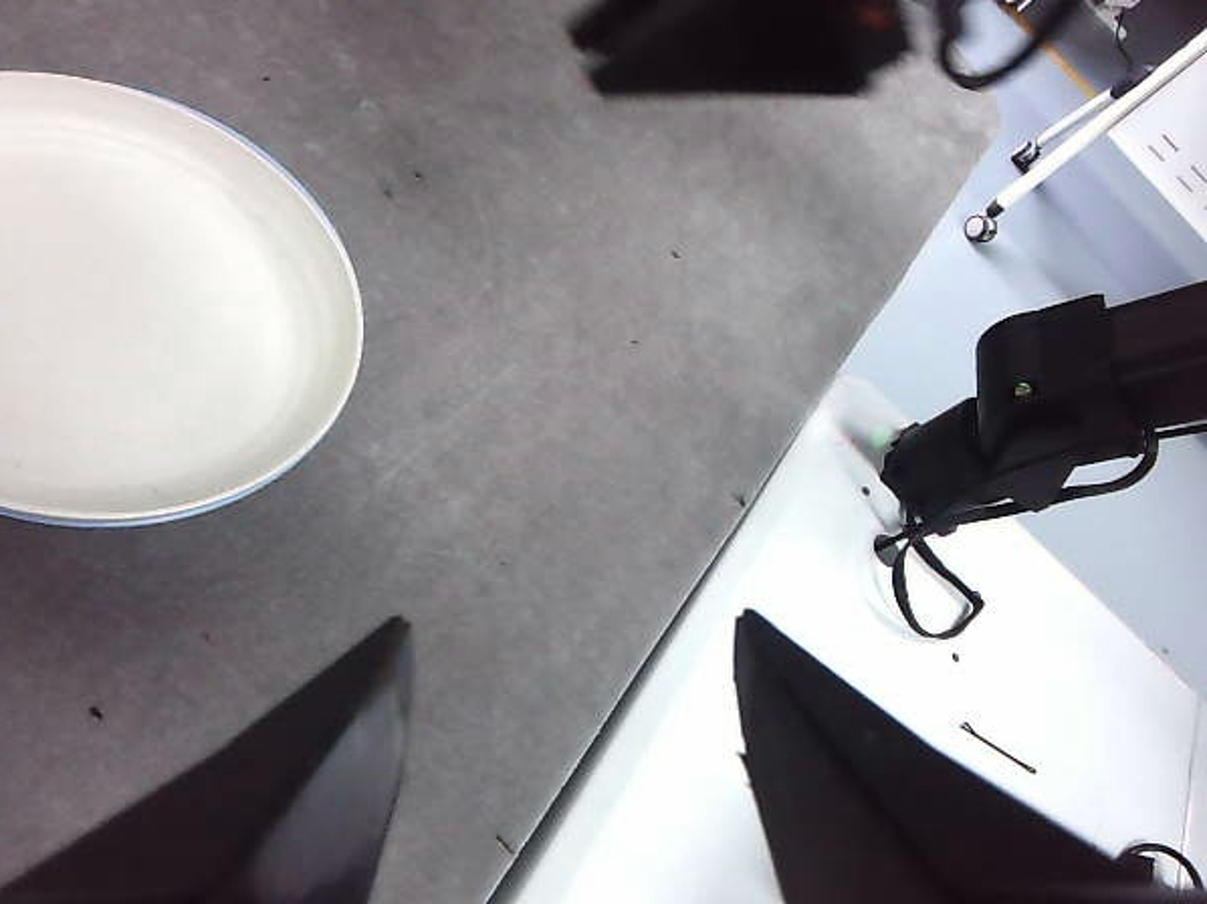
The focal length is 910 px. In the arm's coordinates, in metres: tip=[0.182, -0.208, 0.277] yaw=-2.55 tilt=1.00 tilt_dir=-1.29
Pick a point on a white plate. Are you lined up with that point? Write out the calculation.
White plate: at (142, 319)
Where the gripper would land if lowered vertically: (273, 873)
Offset right in the image: about -0.088 m
Offset up in the image: about 0.190 m
Image right, in the arm's axes = (cos(yaw), sin(yaw)) = (cos(-2.55), sin(-2.55)) = (-0.830, -0.558)
Image up, in the arm's axes = (-sin(yaw), cos(yaw)) = (0.558, -0.830)
Move = offset right * image right + offset up * image up = -0.088 * (-0.830, -0.558) + 0.190 * (0.558, -0.830) = (0.179, -0.109) m
New position = tip + move = (0.182, -0.208) + (0.179, -0.109) = (0.361, -0.317) m
Distance to move = sqrt(0.179^2 + (-0.109)^2) = 0.210 m
Lined up (within 0.02 m)? 0.210 >= 0.02, so no
